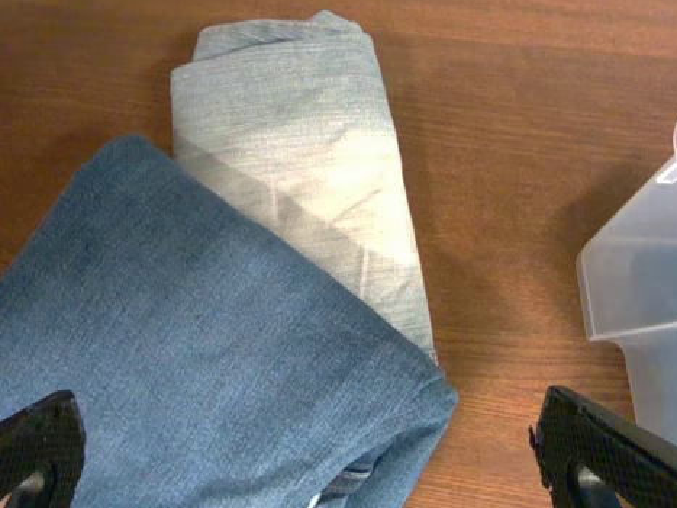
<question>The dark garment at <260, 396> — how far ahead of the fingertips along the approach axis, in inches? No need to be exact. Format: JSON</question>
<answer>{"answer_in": 4}</answer>
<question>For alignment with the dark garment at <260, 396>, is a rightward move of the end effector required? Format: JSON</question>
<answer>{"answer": false}</answer>
